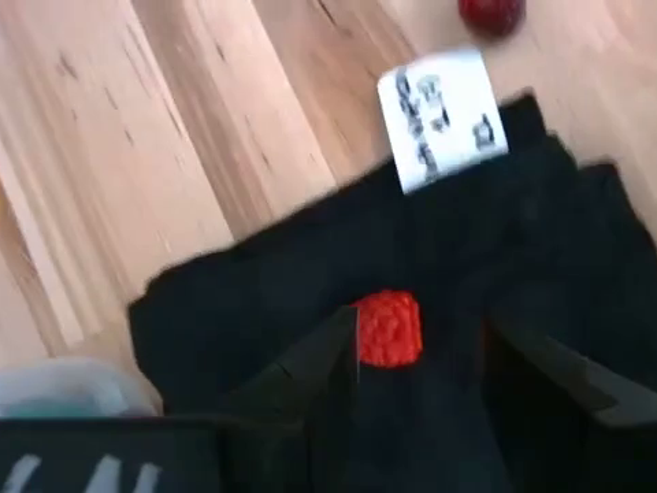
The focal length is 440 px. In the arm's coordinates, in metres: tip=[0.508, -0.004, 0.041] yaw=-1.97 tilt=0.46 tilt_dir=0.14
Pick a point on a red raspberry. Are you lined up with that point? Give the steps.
Red raspberry: at (390, 337)
Spot straight below the gripper: (436, 312)
Gap right in the picture ≈ -0.013 m
Gap up in the picture ≈ -0.008 m
Picture right, in the arm's axes = (cos(yaw), sin(yaw)) = (cos(-1.97), sin(-1.97)) = (-0.389, -0.921)
Picture up, in the arm's axes = (-sin(yaw), cos(yaw)) = (0.921, -0.389)
Move = gap right * picture right + gap up * picture up = -0.013 * (-0.389, -0.921) + (-0.008) * (0.921, -0.389) = (-0.002, 0.015) m
New position = tip + move = (0.508, -0.004) + (-0.002, 0.015) = (0.506, 0.011) m
Length of the move = sqrt((-0.002)^2 + 0.015^2) = 0.015 m
Lined up (within 0.02 m)? 0.015 < 0.02, so yes
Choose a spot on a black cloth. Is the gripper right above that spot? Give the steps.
Black cloth: at (515, 244)
Spot straight below the gripper: (436, 312)
Gap right in the picture ≈ 0.023 m
Gap up in the picture ≈ 0.020 m
Picture right, in the arm's axes = (cos(yaw), sin(yaw)) = (cos(-1.97), sin(-1.97)) = (-0.389, -0.921)
Picture up, in the arm's axes = (-sin(yaw), cos(yaw)) = (0.921, -0.389)
Move = gap right * picture right + gap up * picture up = 0.023 * (-0.389, -0.921) + 0.020 * (0.921, -0.389) = (0.009, -0.029) m
New position = tip + move = (0.508, -0.004) + (0.009, -0.029) = (0.517, -0.033) m
Length of the move = sqrt(0.009^2 + (-0.029)^2) = 0.030 m
Lined up (within 0.02 m)? 0.030 >= 0.02, so no
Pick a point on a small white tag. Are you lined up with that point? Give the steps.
Small white tag: at (445, 129)
Spot straight below the gripper: (436, 312)
Gap right in the picture ≈ 0.003 m
Gap up in the picture ≈ 0.058 m
Picture right, in the arm's axes = (cos(yaw), sin(yaw)) = (cos(-1.97), sin(-1.97)) = (-0.389, -0.921)
Picture up, in the arm's axes = (-sin(yaw), cos(yaw)) = (0.921, -0.389)
Move = gap right * picture right + gap up * picture up = 0.003 * (-0.389, -0.921) + 0.058 * (0.921, -0.389) = (0.052, -0.025) m
New position = tip + move = (0.508, -0.004) + (0.052, -0.025) = (0.560, -0.029) m
Length of the move = sqrt(0.052^2 + (-0.025)^2) = 0.058 m
Lined up (within 0.02 m)? 0.058 >= 0.02, so no
